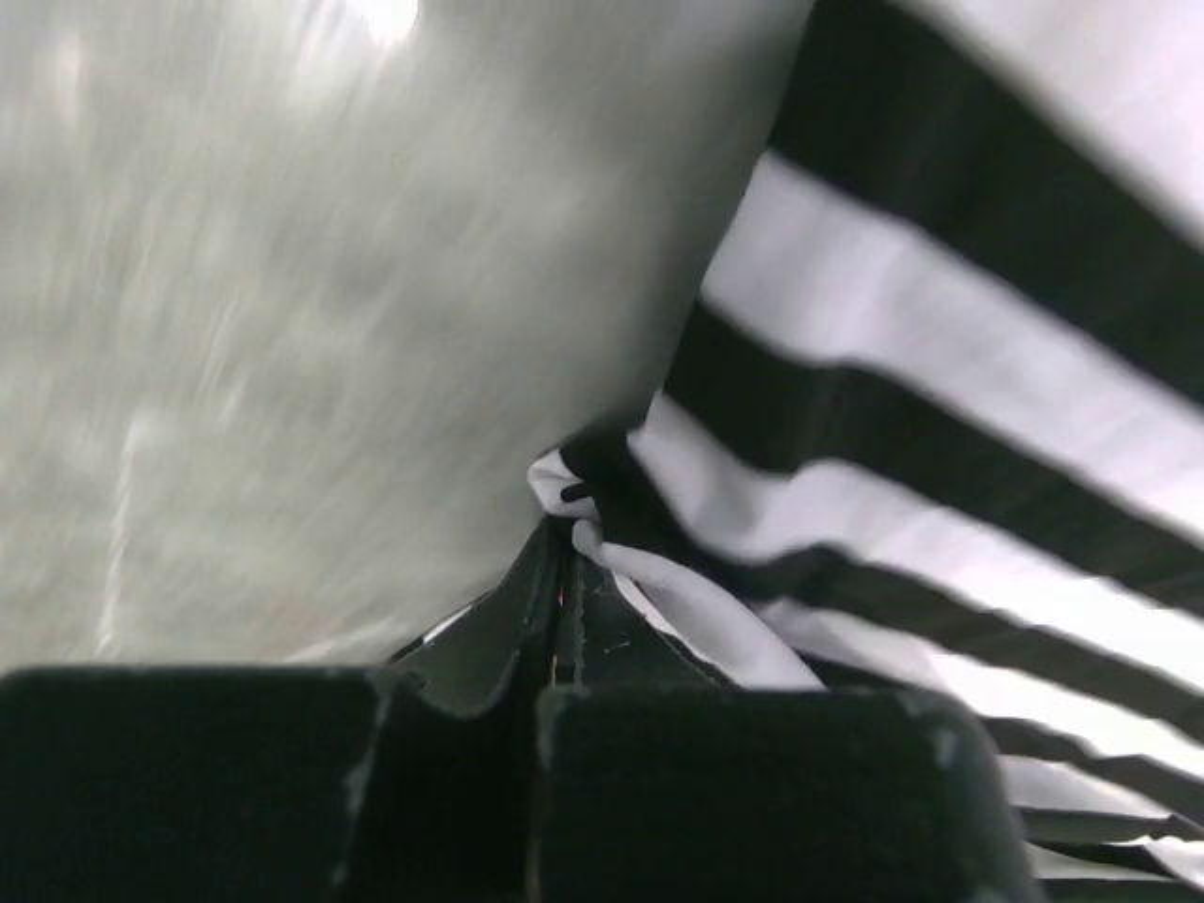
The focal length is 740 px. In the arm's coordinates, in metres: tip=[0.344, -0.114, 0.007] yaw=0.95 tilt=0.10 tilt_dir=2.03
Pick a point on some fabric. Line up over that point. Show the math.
Fabric: at (913, 461)
Going straight down, the gripper lands at: (570, 543)
Gap right in the image ≈ 0.058 m
Gap up in the image ≈ 0.031 m
Image right, in the arm's axes = (cos(yaw), sin(yaw)) = (cos(0.95), sin(0.95)) = (0.582, 0.813)
Image up, in the arm's axes = (-sin(yaw), cos(yaw)) = (-0.813, 0.582)
Move = gap right * image right + gap up * image up = 0.058 * (0.582, 0.813) + 0.031 * (-0.813, 0.582) = (0.009, 0.065) m
New position = tip + move = (0.344, -0.114) + (0.009, 0.065) = (0.353, -0.049) m
Distance to move = sqrt(0.009^2 + 0.065^2) = 0.066 m
Lined up before moving (within 0.02 m)? 0.066 >= 0.02, so no
